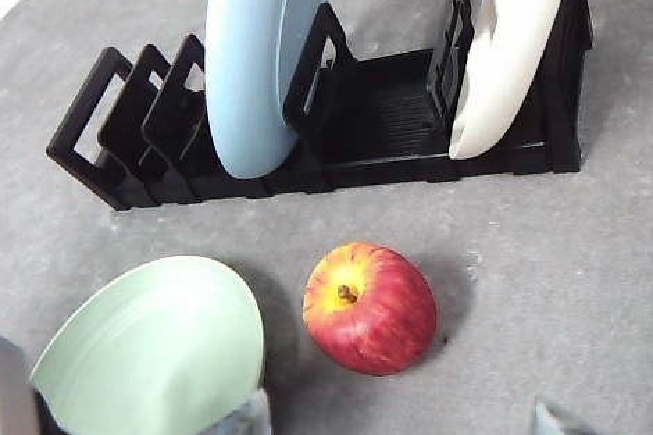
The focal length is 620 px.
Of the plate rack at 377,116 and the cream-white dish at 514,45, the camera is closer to the cream-white dish.
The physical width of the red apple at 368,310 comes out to 3.0 inches.
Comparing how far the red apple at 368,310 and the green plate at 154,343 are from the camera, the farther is the green plate.
